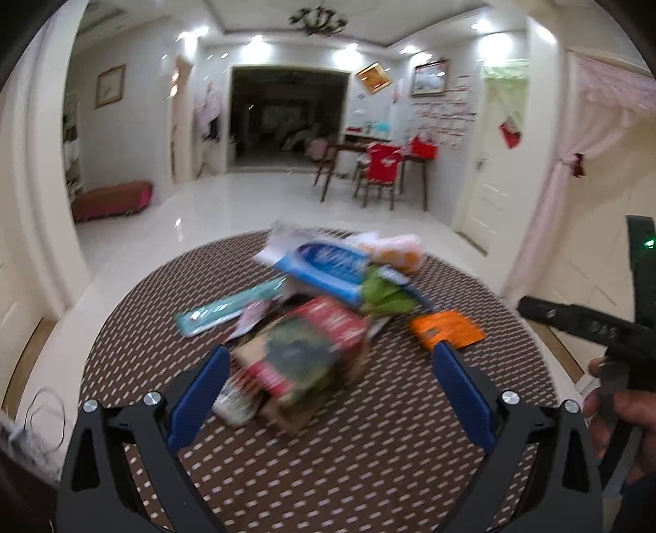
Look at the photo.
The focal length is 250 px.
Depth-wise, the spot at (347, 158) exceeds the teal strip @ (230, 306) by 3.82 m.
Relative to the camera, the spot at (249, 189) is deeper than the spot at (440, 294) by 2.91 m.
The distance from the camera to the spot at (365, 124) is 3.99 m.
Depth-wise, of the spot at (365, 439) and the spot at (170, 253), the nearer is the spot at (365, 439).
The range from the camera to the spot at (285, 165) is 4.53 m.
